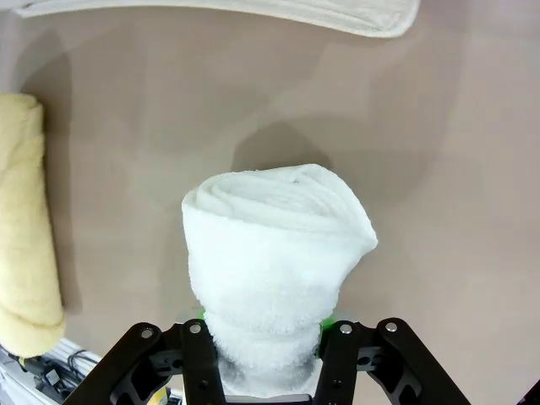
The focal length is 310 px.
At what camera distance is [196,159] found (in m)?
0.17

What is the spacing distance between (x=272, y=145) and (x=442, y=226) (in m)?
0.11

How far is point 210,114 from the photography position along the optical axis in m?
0.16

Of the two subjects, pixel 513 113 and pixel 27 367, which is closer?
pixel 513 113

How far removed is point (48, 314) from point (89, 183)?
12.1 centimetres

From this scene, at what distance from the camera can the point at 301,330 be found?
0.340 ft

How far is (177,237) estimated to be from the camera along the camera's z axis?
0.616 feet

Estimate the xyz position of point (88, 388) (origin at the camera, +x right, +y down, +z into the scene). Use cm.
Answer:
(-5.4, 5.4, 6.7)

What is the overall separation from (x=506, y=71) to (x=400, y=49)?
0.07 m

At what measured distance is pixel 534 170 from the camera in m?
0.14

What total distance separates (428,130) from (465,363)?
19.2cm

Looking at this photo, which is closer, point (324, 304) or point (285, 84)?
point (324, 304)

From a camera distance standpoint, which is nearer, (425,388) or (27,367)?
(425,388)

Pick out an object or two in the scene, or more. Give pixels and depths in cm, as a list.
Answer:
- white towel (275, 245): 9.7 cm

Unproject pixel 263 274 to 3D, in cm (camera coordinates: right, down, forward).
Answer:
(-0.2, 2.3, 9.9)

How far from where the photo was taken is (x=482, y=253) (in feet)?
0.53

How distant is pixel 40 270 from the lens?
0.602ft

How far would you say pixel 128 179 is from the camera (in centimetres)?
18.0
